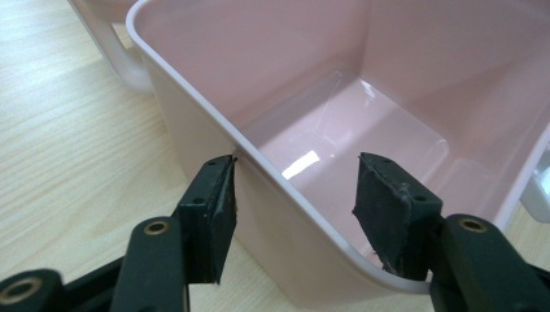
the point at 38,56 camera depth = 269 mm.
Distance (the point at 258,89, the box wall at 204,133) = 138 mm.
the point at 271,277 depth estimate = 183 mm.
